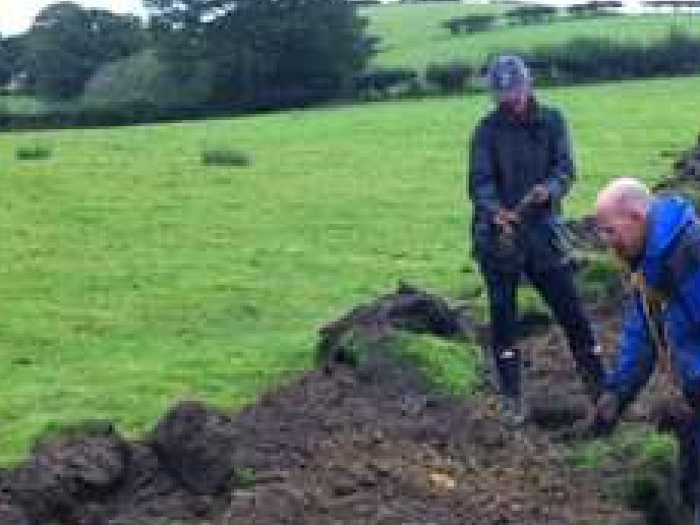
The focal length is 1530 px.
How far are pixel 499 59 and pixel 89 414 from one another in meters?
4.42

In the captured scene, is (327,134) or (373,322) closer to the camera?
(373,322)

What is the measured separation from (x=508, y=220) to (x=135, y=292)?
8971 millimetres

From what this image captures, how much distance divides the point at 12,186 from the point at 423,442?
66.8 ft

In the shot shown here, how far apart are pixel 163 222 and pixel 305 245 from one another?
3337 millimetres

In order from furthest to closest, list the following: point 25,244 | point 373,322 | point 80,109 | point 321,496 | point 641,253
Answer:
point 80,109 > point 25,244 > point 373,322 > point 321,496 > point 641,253

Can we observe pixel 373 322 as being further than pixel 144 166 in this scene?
No

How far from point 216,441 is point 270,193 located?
19186 mm

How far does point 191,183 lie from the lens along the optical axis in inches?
1207

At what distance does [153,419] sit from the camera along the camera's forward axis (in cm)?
1233

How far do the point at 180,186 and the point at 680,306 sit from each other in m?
22.9

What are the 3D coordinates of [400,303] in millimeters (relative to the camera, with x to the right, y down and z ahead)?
(466, 379, 14067)

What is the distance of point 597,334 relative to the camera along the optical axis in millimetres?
14573

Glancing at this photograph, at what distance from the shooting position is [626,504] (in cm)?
952

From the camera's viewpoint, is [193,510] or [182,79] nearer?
[193,510]

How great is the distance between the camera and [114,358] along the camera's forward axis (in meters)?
15.3

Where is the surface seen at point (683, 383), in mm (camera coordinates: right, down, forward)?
(1732, 627, 7855)

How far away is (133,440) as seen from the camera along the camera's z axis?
1092 centimetres

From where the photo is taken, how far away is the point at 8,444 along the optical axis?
452 inches

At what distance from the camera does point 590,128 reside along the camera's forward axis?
40785 millimetres

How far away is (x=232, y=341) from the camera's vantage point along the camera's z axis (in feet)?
52.8

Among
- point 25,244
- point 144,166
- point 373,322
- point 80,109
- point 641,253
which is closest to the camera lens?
point 641,253

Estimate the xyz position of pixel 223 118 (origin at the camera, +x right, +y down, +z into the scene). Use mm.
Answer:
(-5188, -5922, 63309)
